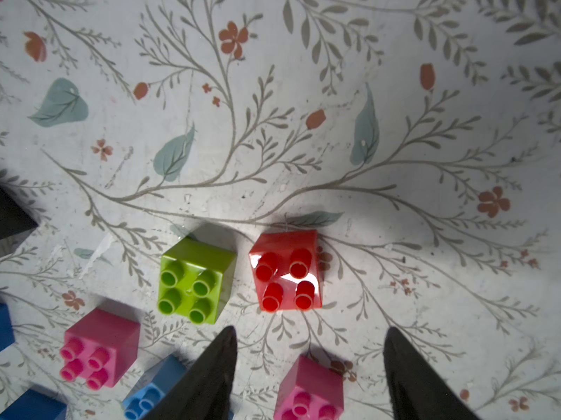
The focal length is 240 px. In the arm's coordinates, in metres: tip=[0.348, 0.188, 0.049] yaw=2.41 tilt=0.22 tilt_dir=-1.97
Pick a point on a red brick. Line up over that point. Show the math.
Red brick: pixel (285, 270)
Going straight down, the gripper lands at: (317, 304)
Error right in the picture: about -0.015 m
Error up in the picture: about 0.016 m
Picture right, in the arm's axes = (cos(yaw), sin(yaw)) = (cos(2.41), sin(2.41)) = (-0.744, 0.668)
Picture up, in the arm's axes = (-sin(yaw), cos(yaw)) = (-0.668, -0.744)
Move = error right * picture right + error up * picture up = -0.015 * (-0.744, 0.668) + 0.016 * (-0.668, -0.744) = (0.000, -0.022) m
New position = tip + move = (0.348, 0.188) + (0.000, -0.022) = (0.348, 0.166) m
Distance to move = sqrt(0.000^2 + (-0.022)^2) = 0.022 m
Already lined up (within 0.02 m)? 0.022 >= 0.02, so no
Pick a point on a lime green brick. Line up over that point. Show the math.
Lime green brick: pixel (194, 279)
Going straight down, the gripper lands at: (317, 304)
Error right in the picture: about -0.062 m
Error up in the picture: about 0.009 m
Picture right, in the arm's axes = (cos(yaw), sin(yaw)) = (cos(2.41), sin(2.41)) = (-0.744, 0.668)
Picture up, in the arm's axes = (-sin(yaw), cos(yaw)) = (-0.668, -0.744)
Move = error right * picture right + error up * picture up = -0.062 * (-0.744, 0.668) + 0.009 * (-0.668, -0.744) = (0.040, -0.048) m
New position = tip + move = (0.348, 0.188) + (0.040, -0.048) = (0.388, 0.140) m
Distance to move = sqrt(0.040^2 + (-0.048)^2) = 0.062 m
Already lined up (within 0.02 m)? 0.062 >= 0.02, so no
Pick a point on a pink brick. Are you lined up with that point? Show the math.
Pink brick: pixel (310, 389)
Going straight down, the gripper lands at: (317, 304)
Error right in the picture: about -0.004 m
Error up in the picture: about -0.057 m
Picture right, in the arm's axes = (cos(yaw), sin(yaw)) = (cos(2.41), sin(2.41)) = (-0.744, 0.668)
Picture up, in the arm's axes = (-sin(yaw), cos(yaw)) = (-0.668, -0.744)
Move = error right * picture right + error up * picture up = -0.004 * (-0.744, 0.668) + (-0.057) * (-0.668, -0.744) = (0.041, 0.040) m
New position = tip + move = (0.348, 0.188) + (0.041, 0.040) = (0.389, 0.228) m
Distance to move = sqrt(0.041^2 + 0.040^2) = 0.057 m
Lined up (within 0.02 m)? 0.057 >= 0.02, so no
